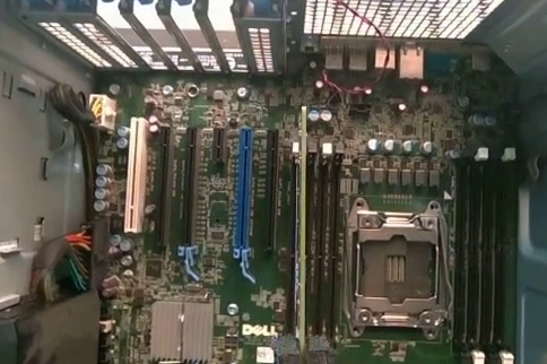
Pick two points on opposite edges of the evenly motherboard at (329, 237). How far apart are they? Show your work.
True size ≈ 30.3 cm
Edge pixels: (111, 238), (514, 237)
Size in the image = √((514 - 111)² + (238 - 237)²) = 403 px
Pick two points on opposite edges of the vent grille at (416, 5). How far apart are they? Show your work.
True size ≈ 11.0 cm
Edge pixels: (307, 3), (496, 8)
Size in the image = √((496 - 307)² + (8 - 3)²) = 189 px
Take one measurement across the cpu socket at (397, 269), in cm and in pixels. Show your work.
True size ≈ 8.4 cm
Edge pixels: (395, 326), (400, 212)
Size in the image = √((400 - 395)² + (326 - 212)²) = 114 px
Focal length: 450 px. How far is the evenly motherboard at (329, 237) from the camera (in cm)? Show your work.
Depth = focal length × true size / size in the image = 450 × 30.3 / 403 = 33.8 cm
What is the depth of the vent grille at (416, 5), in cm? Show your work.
Depth = focal length × true size / size in the image = 450 × 11.0 / 189 = 26.2 cm
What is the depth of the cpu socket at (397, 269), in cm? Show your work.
Depth = focal length × true size / size in the image = 450 × 8.4 / 114 = 33.2 cm
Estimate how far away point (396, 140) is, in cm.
34.0
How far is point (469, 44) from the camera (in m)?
0.32
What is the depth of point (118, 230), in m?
0.34
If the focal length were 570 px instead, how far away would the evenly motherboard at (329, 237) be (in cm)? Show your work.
Depth = focal length × true size / size in the image = 570 × 30.3 / 403 = 42.9 cm
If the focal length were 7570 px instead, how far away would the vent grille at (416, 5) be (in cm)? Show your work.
Depth = focal length × true size / size in the image = 7570 × 11.0 / 189 = 440.6 cm
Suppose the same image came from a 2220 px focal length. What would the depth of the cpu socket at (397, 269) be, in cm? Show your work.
Depth = focal length × true size / size in the image = 2220 × 8.4 / 114 = 163.6 cm
